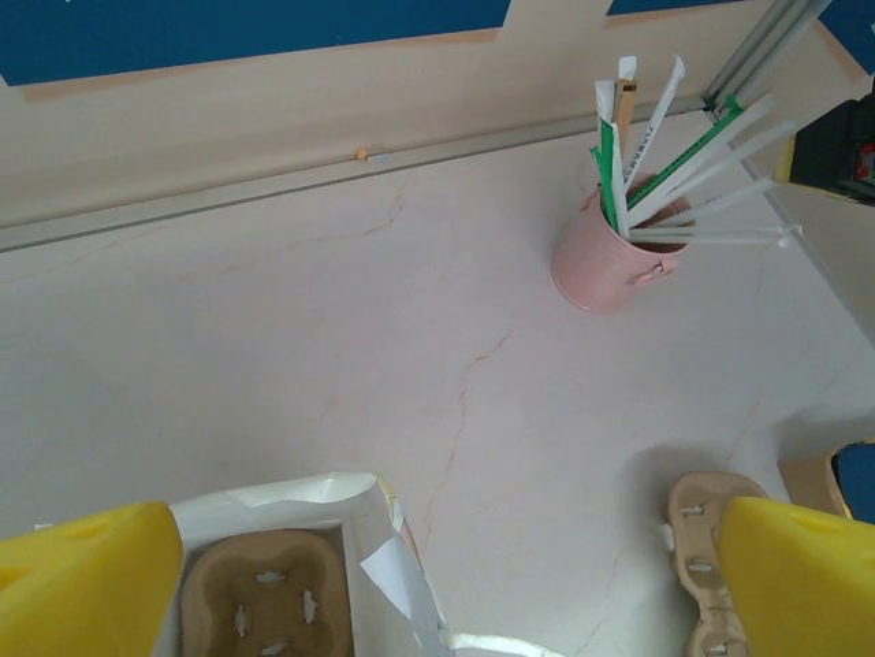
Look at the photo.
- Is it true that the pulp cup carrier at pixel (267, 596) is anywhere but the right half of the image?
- yes
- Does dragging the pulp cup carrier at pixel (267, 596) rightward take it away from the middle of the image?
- no
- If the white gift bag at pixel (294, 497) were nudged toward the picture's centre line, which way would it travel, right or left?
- right
